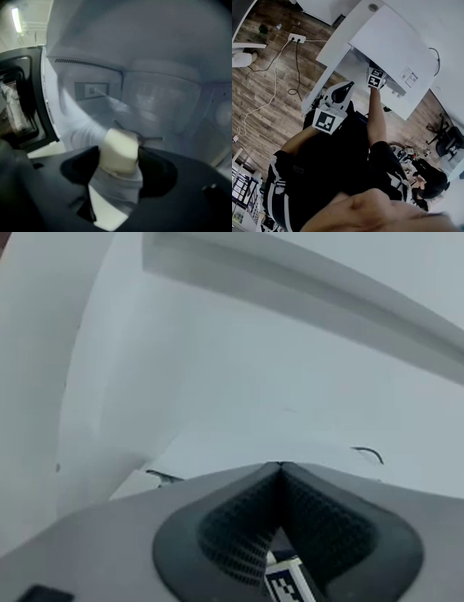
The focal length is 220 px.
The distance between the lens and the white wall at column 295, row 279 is 574 mm.
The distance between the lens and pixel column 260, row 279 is 580 mm.
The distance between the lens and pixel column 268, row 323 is 614 mm.
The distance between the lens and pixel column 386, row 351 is 619 mm.
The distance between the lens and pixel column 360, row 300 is 576 mm.
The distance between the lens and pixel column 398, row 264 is 387 mm.
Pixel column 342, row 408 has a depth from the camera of 672 mm.
